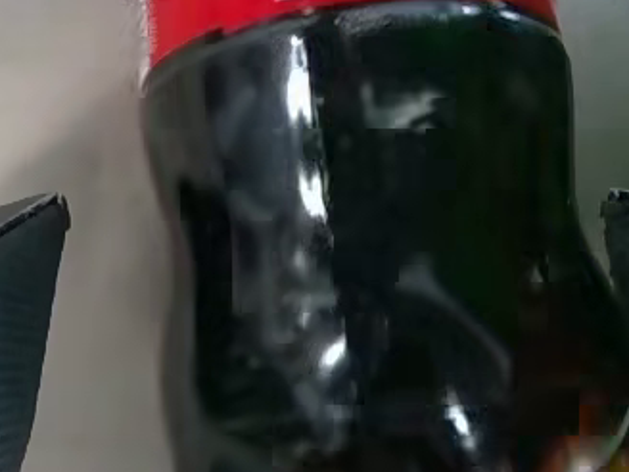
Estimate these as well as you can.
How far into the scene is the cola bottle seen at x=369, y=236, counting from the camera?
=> 7.8 cm.
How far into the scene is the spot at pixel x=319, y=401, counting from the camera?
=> 7.8 cm.
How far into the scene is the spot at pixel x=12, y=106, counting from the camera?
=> 11.2 cm.
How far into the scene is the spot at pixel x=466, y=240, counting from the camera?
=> 7.8 cm.
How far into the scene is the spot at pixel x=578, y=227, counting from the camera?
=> 8.9 cm.
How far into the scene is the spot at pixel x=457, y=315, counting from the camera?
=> 7.6 cm.
